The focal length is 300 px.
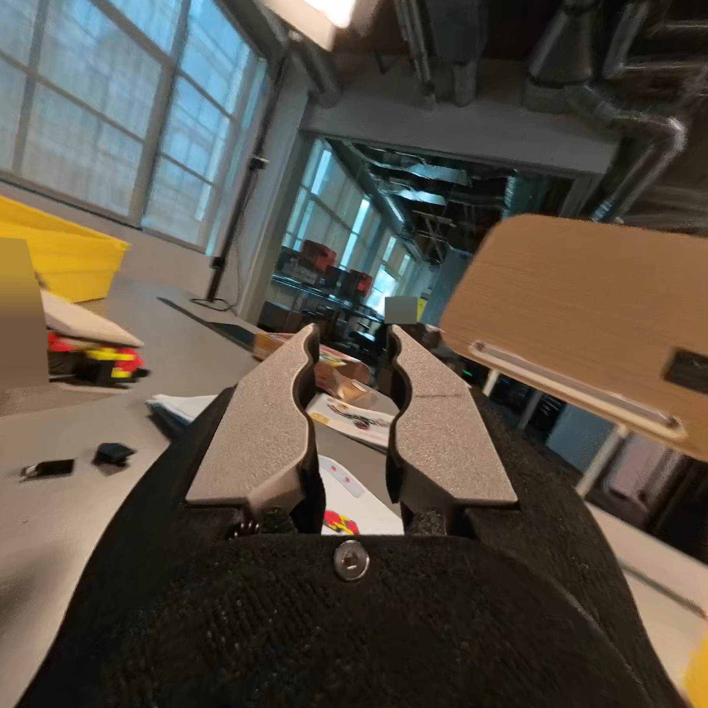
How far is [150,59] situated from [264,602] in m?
3.637

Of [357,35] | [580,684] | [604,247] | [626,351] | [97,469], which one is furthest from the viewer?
[357,35]

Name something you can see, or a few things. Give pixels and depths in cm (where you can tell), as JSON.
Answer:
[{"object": "orange box", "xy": [341, 367]}, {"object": "leaflet", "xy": [352, 417], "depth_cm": 42.6}, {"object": "lego build", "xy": [99, 360], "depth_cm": 14.4}, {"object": "instruction booklet", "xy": [344, 494], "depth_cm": 25.6}, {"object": "yellow bin", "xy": [61, 260], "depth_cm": 37.5}, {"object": "wooden book stand", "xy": [582, 314], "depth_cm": 36.9}]

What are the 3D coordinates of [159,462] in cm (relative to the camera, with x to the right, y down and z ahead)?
(-4.7, 2.6, 7.1)

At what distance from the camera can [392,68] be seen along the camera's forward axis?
2.839 metres

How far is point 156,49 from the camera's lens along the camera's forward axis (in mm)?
2345

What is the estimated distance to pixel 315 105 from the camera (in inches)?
126.68

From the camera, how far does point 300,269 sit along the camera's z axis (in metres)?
3.810

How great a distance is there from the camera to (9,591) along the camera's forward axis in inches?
4.78

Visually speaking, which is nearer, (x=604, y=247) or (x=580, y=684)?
(x=580, y=684)

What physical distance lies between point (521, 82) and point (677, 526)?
11.014 ft

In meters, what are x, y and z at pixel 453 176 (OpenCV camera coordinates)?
(1.188, -2.125, 3.563)

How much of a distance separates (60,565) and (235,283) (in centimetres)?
373.5

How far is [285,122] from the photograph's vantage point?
3191 mm

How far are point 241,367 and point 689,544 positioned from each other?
278.0 cm

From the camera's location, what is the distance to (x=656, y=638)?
0.805 feet

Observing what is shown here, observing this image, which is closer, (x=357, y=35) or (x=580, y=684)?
(x=580, y=684)

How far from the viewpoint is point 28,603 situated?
0.120 m
